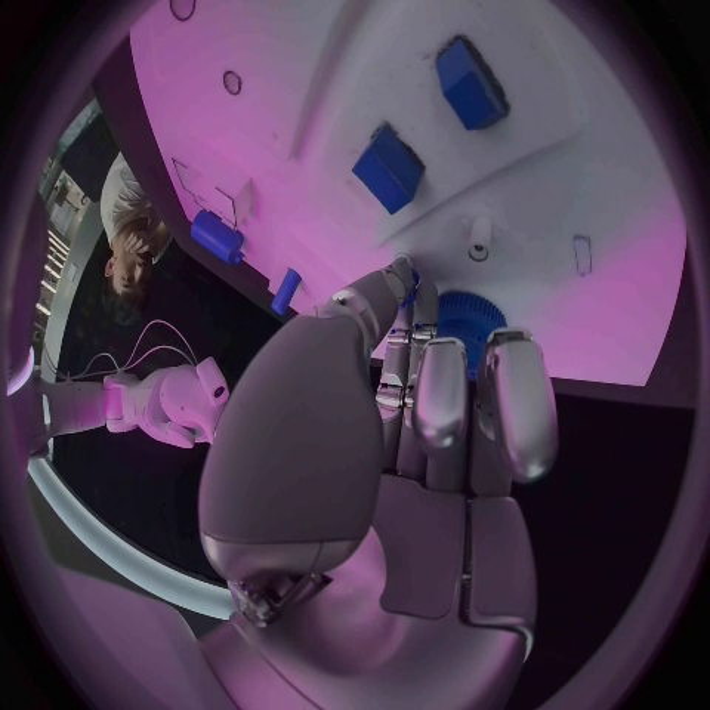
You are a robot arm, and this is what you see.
**How far does the camera sit from the point at [336, 144], in millimetres? Just the number.**
70

**The point at [262, 268] from the point at [268, 234], distance, in millimetres? Just the number.**
96

**Checking: how far is the point at [299, 179] from my camera right now, in millimetres? Just the number.**
103

**Need to know the nearer one: the point at [314, 191] or the point at [268, 234].**
point at [314, 191]

**What's the depth to the point at [524, 317], in millimetres? Just the number.**
101

**Along the viewing direction, how far away is the point at [262, 268], in millimetres? Just the number.**
259

**Q: distance between the point at [299, 179] and the point at [314, 191], in millimetres? Just the number.**
12

